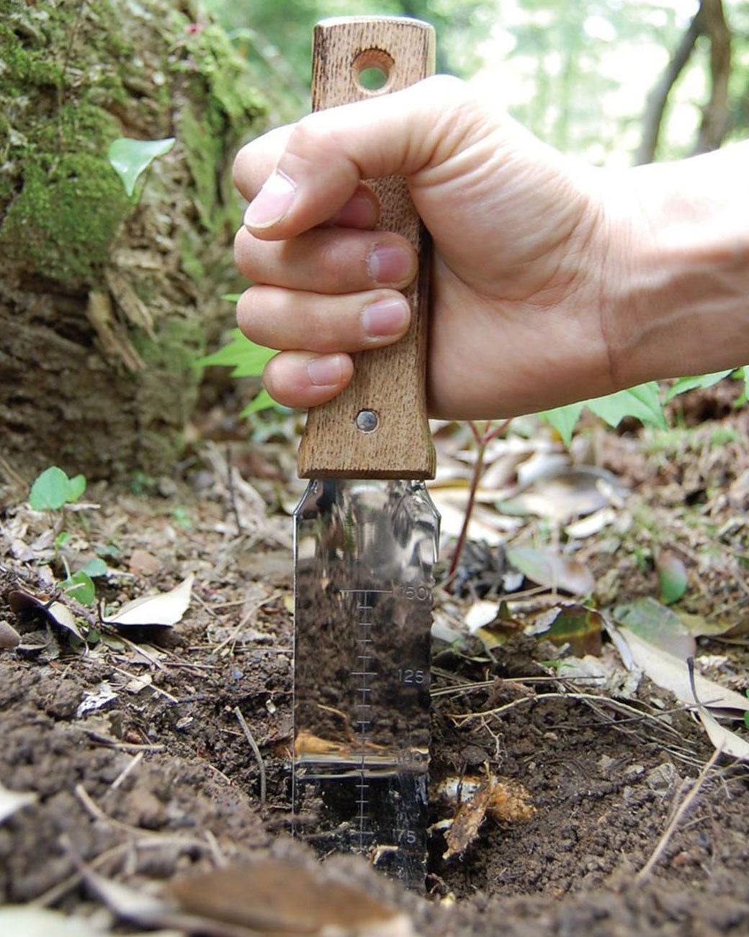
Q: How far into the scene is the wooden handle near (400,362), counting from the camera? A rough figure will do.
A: 0.38m
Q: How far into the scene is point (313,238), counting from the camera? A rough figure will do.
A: 0.38m
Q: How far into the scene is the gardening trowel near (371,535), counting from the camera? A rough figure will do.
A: 0.39m
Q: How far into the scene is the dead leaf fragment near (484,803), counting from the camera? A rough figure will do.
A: 0.37m
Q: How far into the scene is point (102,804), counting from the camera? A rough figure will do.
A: 0.29m
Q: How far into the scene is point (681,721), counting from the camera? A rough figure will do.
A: 0.38m
